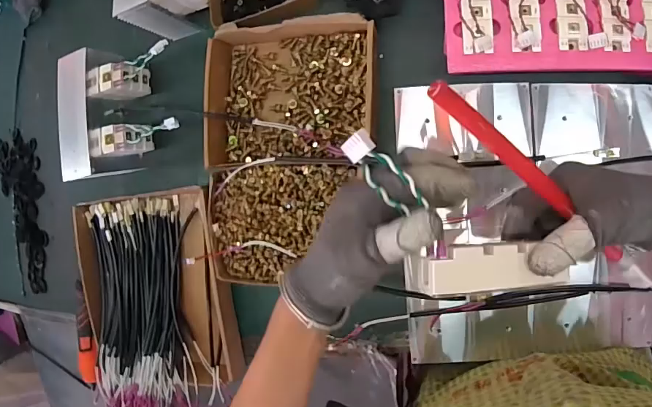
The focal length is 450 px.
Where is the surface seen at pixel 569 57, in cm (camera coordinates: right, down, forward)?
(26.0, -16.7, 42.6)

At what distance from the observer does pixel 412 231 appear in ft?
0.81

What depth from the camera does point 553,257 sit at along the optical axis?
0.777ft

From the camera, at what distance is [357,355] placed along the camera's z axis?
59.3cm

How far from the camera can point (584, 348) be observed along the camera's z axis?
44.5 centimetres

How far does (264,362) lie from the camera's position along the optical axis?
0.31 m

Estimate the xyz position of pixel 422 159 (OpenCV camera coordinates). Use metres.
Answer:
(0.062, -0.029, 0.288)

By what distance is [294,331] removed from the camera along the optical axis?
307 millimetres

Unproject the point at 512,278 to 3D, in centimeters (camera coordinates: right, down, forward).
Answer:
(11.0, 4.5, 24.9)

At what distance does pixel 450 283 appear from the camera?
0.807 ft

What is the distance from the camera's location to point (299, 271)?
30.1 cm

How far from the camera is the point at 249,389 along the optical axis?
315 mm
